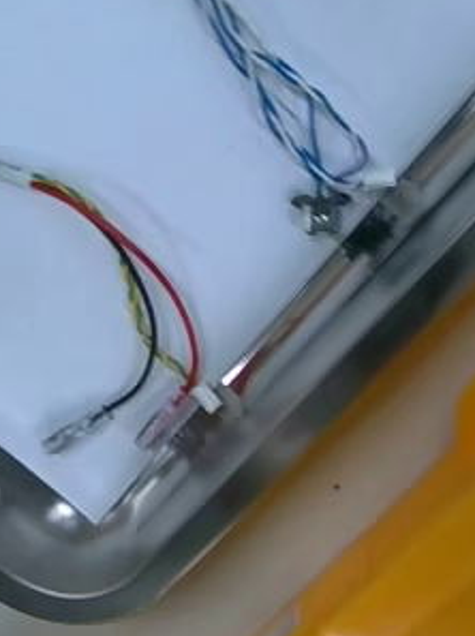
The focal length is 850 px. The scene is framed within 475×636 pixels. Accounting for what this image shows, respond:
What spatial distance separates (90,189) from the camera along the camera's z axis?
234mm

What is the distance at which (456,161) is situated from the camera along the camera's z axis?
216mm

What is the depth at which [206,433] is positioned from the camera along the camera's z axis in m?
0.245

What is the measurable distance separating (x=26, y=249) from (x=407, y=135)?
109mm

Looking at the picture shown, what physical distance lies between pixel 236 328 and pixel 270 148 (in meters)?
0.050

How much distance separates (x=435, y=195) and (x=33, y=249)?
111 mm

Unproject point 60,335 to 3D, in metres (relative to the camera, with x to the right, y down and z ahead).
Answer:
(-0.052, 0.005, 0.247)

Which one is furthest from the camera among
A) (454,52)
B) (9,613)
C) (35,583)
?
(9,613)

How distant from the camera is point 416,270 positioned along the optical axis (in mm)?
206

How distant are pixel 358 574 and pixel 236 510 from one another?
0.126ft

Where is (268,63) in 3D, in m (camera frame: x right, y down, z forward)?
(0.008, -0.064, 0.221)

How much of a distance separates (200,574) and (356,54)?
0.163 metres

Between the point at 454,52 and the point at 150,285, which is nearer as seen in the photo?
the point at 454,52

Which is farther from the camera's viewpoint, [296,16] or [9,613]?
[9,613]

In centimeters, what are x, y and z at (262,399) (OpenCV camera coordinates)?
(0.7, 2.3, 23.4)

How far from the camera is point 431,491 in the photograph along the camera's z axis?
0.228m

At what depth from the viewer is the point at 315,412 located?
0.214 meters

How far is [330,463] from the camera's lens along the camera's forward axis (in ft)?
0.827

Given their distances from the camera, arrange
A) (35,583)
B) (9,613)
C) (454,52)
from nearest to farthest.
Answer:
(454,52), (35,583), (9,613)

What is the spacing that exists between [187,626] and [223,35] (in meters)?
0.183

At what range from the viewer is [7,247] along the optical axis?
24.1 cm

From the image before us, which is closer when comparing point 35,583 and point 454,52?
point 454,52

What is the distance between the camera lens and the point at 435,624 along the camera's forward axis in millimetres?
259
